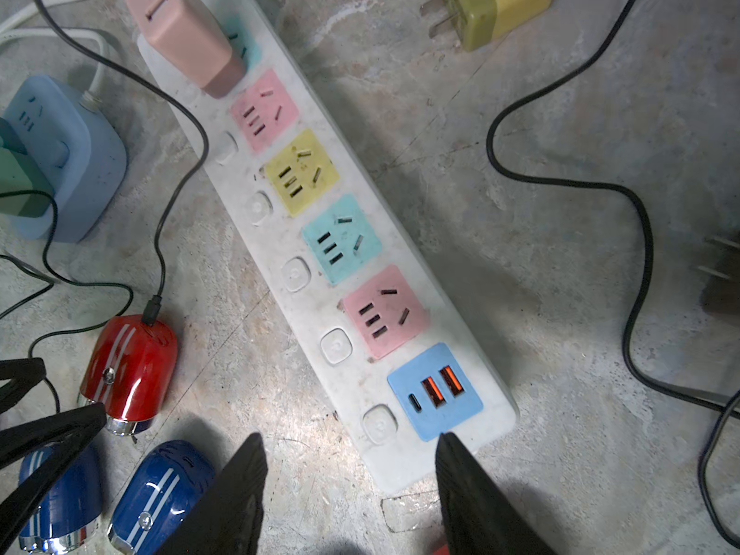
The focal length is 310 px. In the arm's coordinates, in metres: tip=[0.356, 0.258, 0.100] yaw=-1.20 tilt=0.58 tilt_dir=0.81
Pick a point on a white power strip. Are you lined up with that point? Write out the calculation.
White power strip: at (307, 307)
Spot straight below the gripper: (380, 390)
Gap right in the picture ≈ -0.039 m
Gap up in the picture ≈ 0.038 m
Picture right, in the arm's axes = (cos(yaw), sin(yaw)) = (cos(-1.20), sin(-1.20)) = (0.362, -0.932)
Picture up, in the arm's axes = (-sin(yaw), cos(yaw)) = (0.932, 0.362)
Move = gap right * picture right + gap up * picture up = -0.039 * (0.362, -0.932) + 0.038 * (0.932, 0.362) = (0.021, 0.050) m
Goal = tip + move = (0.356, 0.258) + (0.021, 0.050) = (0.377, 0.308) m
Length of the move = sqrt(0.021^2 + 0.050^2) = 0.054 m
Lined up (within 0.02 m)? 0.054 >= 0.02, so no
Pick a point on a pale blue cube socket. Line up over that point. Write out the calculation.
Pale blue cube socket: at (95, 144)
Spot straight below the gripper: (380, 390)
Gap right in the picture ≈ -0.202 m
Gap up in the picture ≈ 0.141 m
Picture right, in the arm's axes = (cos(yaw), sin(yaw)) = (cos(-1.20), sin(-1.20)) = (0.362, -0.932)
Picture up, in the arm's axes = (-sin(yaw), cos(yaw)) = (0.932, 0.362)
Move = gap right * picture right + gap up * picture up = -0.202 * (0.362, -0.932) + 0.141 * (0.932, 0.362) = (0.058, 0.239) m
Goal = tip + move = (0.356, 0.258) + (0.058, 0.239) = (0.414, 0.497) m
Length of the move = sqrt(0.058^2 + 0.239^2) = 0.246 m
Lined up before moving (within 0.02 m)? 0.246 >= 0.02, so no
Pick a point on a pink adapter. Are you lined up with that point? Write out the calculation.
Pink adapter: at (191, 48)
Spot straight below the gripper: (380, 390)
Gap right in the picture ≈ -0.089 m
Gap up in the picture ≈ 0.158 m
Picture right, in the arm's axes = (cos(yaw), sin(yaw)) = (cos(-1.20), sin(-1.20)) = (0.362, -0.932)
Picture up, in the arm's axes = (-sin(yaw), cos(yaw)) = (0.932, 0.362)
Move = gap right * picture right + gap up * picture up = -0.089 * (0.362, -0.932) + 0.158 * (0.932, 0.362) = (0.115, 0.140) m
Goal = tip + move = (0.356, 0.258) + (0.115, 0.140) = (0.471, 0.398) m
Length of the move = sqrt(0.115^2 + 0.140^2) = 0.181 m
Lined up (within 0.02 m)? 0.181 >= 0.02, so no
